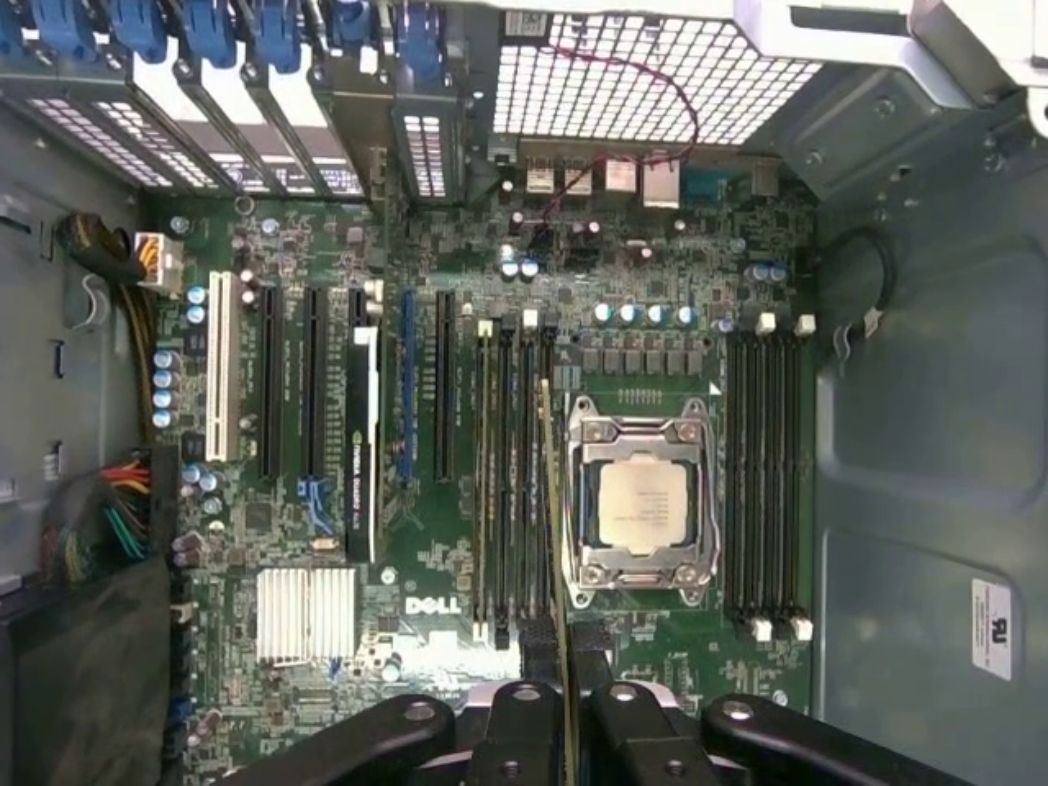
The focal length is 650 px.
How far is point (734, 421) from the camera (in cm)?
32.3
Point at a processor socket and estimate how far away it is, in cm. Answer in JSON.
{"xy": [642, 500], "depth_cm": 31.3}
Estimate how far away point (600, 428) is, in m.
0.314
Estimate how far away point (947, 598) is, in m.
0.238
